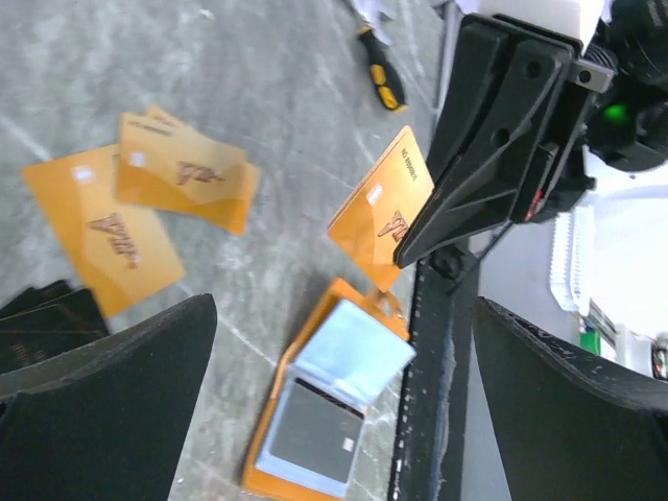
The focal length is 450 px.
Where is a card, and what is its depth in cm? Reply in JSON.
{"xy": [378, 213], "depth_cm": 19.7}
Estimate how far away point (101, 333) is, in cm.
23.6
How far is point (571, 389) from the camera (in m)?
0.081
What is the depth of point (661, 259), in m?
2.004
